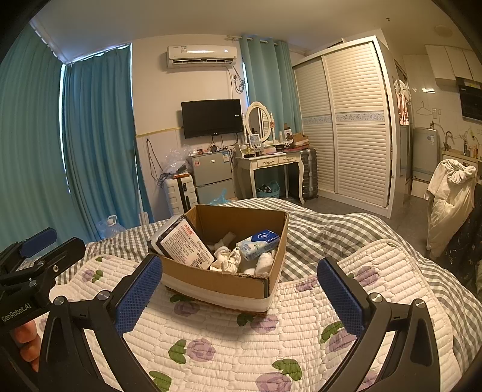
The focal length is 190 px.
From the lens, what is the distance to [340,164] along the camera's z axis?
2.082 metres

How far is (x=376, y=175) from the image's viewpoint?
5.370 ft

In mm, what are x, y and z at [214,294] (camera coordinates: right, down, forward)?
(-40, 143, 263)

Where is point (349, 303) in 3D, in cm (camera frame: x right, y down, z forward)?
(5.2, 4.8, 6.8)

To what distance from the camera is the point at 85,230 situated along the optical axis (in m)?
1.588

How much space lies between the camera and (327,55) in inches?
62.74

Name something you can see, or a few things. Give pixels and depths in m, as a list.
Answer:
- grey checked duvet (332, 229): 0.373 m
- large tissue pack (184, 244): 0.301 m
- brown cardboard box (217, 282): 0.249 m
- small blue tissue pack (261, 241): 0.329 m

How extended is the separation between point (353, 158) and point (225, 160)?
1503 millimetres

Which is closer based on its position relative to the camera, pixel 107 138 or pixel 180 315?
pixel 180 315

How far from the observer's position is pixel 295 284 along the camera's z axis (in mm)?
328

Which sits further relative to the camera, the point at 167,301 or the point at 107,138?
the point at 107,138

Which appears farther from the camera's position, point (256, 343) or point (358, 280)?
point (358, 280)

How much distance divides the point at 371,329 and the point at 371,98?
2.214m

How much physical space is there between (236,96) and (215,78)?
1.207ft

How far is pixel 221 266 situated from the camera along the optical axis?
32.0 cm

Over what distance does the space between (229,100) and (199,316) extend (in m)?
2.236

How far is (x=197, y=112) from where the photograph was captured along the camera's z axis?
73.90 inches

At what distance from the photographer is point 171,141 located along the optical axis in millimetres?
1906
